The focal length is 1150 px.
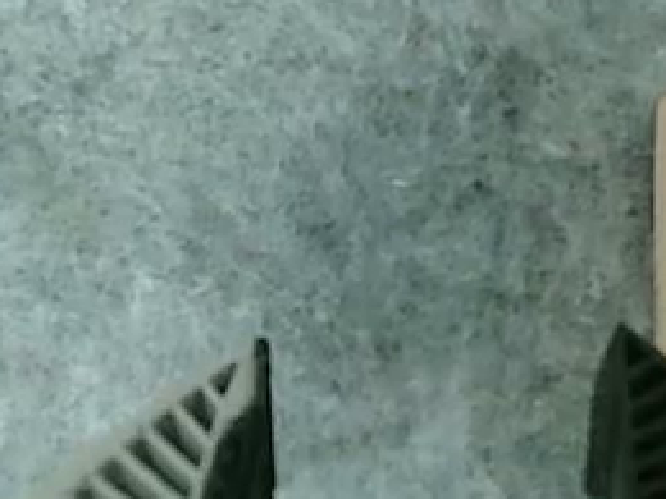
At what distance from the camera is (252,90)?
0.152m

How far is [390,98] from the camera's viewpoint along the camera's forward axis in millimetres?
151

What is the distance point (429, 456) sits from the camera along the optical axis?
15.1 centimetres

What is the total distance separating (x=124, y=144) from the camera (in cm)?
15.2

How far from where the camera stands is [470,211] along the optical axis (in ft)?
0.494

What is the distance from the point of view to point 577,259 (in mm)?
150

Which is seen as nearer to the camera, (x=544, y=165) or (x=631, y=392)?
(x=631, y=392)

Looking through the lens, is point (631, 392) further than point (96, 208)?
No

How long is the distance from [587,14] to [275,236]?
5.1 centimetres

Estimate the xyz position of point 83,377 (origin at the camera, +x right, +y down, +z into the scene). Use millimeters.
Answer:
(-32, 17, 152)

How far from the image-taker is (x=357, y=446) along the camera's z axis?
15.1 cm

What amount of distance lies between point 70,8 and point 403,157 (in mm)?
48

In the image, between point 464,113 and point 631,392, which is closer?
point 631,392

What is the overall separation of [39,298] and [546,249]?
0.066 meters

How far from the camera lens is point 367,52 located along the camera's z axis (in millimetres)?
151

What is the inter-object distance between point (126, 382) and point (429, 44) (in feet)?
0.194

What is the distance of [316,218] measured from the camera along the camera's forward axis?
5.96 inches

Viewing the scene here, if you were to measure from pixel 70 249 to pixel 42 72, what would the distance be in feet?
0.076

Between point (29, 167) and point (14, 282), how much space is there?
1.5 centimetres

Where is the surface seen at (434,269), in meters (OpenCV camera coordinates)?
(0.013, 0.003, 0.151)

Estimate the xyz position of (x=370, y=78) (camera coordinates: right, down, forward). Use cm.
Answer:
(0.5, -2.3, 15.1)
